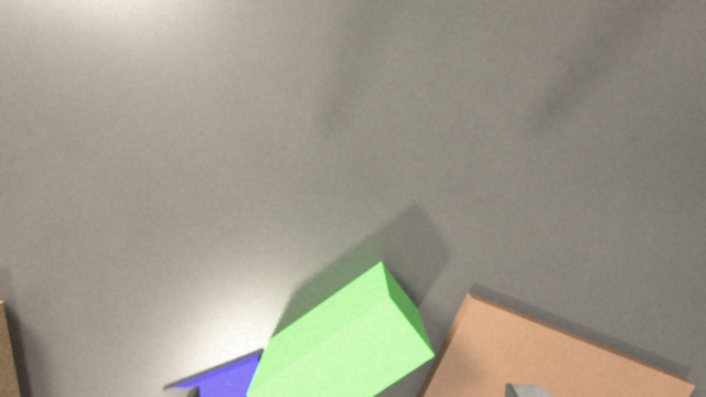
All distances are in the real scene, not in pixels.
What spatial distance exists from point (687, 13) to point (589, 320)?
12.0 cm

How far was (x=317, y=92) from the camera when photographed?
14.0cm

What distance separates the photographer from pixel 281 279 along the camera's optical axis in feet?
0.50

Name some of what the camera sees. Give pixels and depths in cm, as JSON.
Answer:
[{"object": "block", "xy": [346, 344], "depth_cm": 12.2}]

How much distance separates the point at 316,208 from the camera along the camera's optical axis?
5.81 inches

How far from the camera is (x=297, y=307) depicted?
0.508ft

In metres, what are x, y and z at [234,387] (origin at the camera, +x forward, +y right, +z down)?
(0.156, -0.049, 0.079)

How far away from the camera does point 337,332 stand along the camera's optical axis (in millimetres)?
122

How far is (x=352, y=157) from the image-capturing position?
0.472ft

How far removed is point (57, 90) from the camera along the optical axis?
14.0 cm

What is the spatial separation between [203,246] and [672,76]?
0.19m

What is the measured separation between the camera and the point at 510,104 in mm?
140

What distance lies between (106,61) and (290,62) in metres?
0.07

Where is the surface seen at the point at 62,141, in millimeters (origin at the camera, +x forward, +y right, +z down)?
(143, -110, -22)

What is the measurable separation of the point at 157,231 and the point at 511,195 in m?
0.14
